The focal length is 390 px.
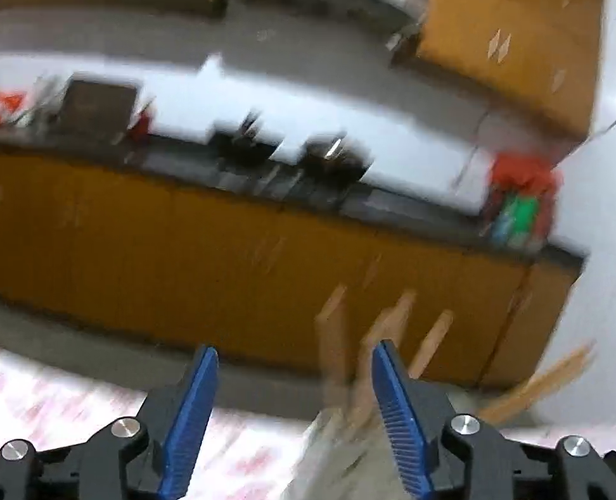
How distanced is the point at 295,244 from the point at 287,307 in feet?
0.856

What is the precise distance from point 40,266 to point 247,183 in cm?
93.9

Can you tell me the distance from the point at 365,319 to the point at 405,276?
0.240 metres

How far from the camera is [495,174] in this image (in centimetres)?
198.1

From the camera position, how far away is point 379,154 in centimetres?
197.8

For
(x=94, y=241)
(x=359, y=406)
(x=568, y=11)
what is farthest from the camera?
(x=568, y=11)

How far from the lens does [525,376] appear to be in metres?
1.829

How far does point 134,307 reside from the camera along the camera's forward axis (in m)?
1.454

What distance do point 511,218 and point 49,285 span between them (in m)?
2.252

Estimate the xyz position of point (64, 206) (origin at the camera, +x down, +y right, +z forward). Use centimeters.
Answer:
(-17.2, -94.0, 129.7)

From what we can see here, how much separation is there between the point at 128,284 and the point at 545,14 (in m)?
2.384

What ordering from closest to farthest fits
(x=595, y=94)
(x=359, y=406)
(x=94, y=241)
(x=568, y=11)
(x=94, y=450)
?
(x=94, y=450), (x=359, y=406), (x=94, y=241), (x=568, y=11), (x=595, y=94)

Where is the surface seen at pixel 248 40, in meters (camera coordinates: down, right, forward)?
(-1.050, -0.292, 1.740)

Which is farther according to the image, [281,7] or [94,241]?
[281,7]

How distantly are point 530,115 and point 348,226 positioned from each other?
4.251ft

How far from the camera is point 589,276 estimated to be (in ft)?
5.303

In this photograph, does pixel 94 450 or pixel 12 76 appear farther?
pixel 12 76

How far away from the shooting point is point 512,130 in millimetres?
2034

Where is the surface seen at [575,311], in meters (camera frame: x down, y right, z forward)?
(0.312, 1.389, 1.664)

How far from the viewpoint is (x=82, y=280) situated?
139.2cm

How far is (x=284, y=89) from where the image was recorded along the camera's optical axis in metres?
1.832

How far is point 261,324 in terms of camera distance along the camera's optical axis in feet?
5.056

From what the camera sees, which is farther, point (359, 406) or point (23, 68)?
point (23, 68)
